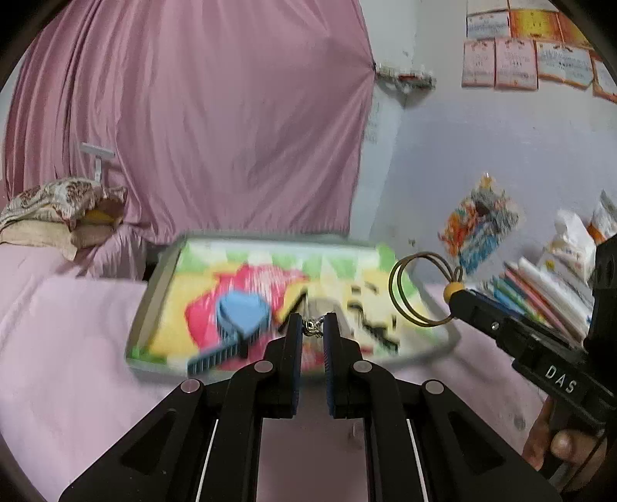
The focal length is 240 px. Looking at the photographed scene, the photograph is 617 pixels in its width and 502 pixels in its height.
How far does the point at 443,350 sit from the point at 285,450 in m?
0.195

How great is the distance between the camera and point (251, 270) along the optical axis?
0.339 metres

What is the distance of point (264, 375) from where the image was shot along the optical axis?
0.079 metres

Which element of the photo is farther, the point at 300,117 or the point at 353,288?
the point at 300,117

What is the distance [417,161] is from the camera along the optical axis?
41.56 inches

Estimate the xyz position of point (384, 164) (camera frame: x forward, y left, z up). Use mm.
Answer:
(1257, -432, 557)

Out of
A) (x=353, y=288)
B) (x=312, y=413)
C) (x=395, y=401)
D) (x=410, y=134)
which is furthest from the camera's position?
(x=410, y=134)

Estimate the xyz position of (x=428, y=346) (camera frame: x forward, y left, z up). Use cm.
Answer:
(25.6, -14.8, -10.8)

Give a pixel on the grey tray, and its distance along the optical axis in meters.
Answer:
(152, 305), 0.212 meters

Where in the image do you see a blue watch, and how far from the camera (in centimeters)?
[243,312], 21.3 centimeters

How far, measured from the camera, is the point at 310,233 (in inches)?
52.43

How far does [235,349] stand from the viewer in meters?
0.165

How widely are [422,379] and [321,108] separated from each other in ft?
3.855

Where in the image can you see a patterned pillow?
[57,208]

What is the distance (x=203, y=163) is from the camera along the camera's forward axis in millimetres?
1004

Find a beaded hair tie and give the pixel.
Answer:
(451, 289)

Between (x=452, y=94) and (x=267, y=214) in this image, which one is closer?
(x=452, y=94)

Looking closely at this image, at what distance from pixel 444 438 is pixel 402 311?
276 millimetres

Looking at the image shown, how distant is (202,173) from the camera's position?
1.026 meters

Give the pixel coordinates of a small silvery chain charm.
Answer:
[313,327]

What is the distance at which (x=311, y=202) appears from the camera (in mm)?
1233

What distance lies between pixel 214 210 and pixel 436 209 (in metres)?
1.086
